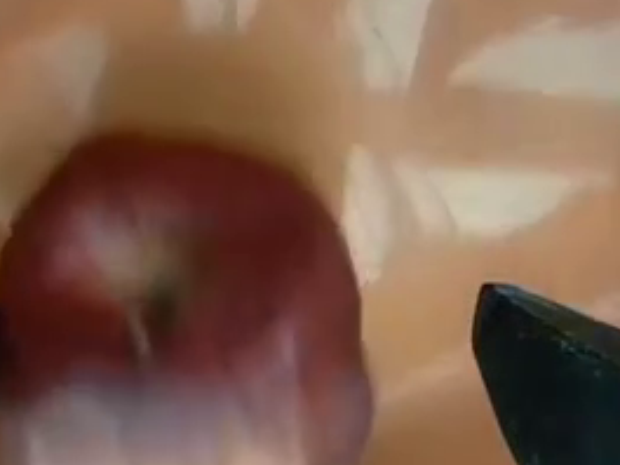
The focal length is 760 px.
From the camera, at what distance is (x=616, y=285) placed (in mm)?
160

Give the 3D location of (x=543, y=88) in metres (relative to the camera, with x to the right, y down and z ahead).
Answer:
(0.039, -0.025, 0.137)

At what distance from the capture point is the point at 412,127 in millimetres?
142

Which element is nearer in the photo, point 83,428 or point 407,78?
point 83,428

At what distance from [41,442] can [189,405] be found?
0.89 inches

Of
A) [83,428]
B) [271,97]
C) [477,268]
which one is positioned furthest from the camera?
[477,268]

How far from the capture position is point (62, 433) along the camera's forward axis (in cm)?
10.8

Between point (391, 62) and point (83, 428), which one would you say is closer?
point (83, 428)

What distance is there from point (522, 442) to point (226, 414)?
0.127ft

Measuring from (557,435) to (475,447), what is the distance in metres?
0.082

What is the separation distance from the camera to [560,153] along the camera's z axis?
0.472ft

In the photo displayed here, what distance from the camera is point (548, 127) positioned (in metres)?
0.141

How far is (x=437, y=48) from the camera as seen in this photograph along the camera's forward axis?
13.3 cm

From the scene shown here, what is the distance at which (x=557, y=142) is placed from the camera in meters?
0.142

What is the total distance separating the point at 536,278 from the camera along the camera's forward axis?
0.520 feet

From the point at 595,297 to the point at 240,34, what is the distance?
8.8 centimetres

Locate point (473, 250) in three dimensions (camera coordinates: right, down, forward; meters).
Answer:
(0.031, 0.003, 0.156)
